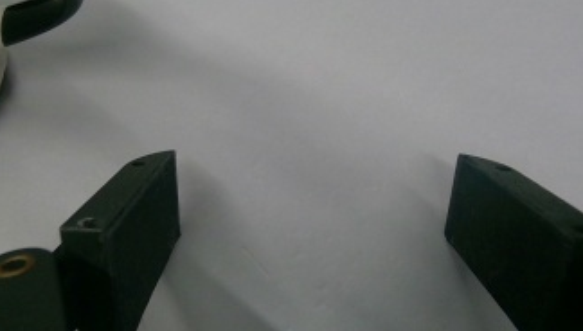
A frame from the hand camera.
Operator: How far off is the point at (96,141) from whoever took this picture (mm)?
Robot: 114 mm
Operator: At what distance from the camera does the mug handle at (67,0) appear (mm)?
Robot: 93 mm
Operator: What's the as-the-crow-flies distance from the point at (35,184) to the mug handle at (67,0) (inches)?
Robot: 2.0 in
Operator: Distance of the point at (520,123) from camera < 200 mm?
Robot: Yes
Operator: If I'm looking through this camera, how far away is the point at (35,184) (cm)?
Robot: 10.7 cm
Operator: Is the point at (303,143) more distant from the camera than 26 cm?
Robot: No
